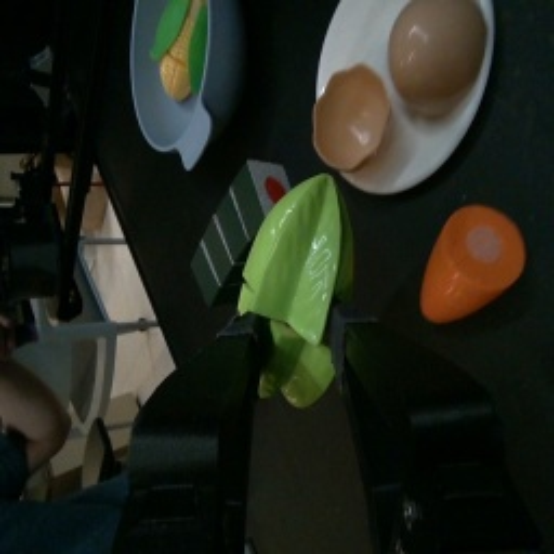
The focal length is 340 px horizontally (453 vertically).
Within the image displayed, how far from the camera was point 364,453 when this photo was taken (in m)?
0.107

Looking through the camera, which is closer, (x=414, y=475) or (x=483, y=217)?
(x=414, y=475)

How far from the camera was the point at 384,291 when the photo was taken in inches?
9.17

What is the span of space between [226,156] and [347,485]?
253 millimetres

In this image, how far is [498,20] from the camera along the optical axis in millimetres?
180

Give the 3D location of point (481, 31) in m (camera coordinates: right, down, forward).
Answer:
(0.100, -0.091, 0.166)

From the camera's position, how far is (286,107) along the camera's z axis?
0.287 metres

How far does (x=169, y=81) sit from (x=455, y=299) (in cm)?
29.0

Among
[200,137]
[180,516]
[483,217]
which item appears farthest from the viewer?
[200,137]

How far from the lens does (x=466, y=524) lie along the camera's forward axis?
0.063 metres

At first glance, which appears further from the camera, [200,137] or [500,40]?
[200,137]

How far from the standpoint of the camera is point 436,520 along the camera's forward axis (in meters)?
0.064

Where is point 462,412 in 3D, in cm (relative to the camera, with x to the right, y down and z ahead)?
(3.9, 2.2, 7.2)

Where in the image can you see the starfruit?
[295, 267]

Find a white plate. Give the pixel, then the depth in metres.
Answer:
[412,137], 0.203 metres

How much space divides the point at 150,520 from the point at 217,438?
0.017 metres

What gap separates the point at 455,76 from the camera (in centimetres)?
16.8

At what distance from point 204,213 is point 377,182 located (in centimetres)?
21.8

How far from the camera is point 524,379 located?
0.595 ft

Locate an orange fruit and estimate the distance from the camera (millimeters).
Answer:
(470, 262), 173 millimeters
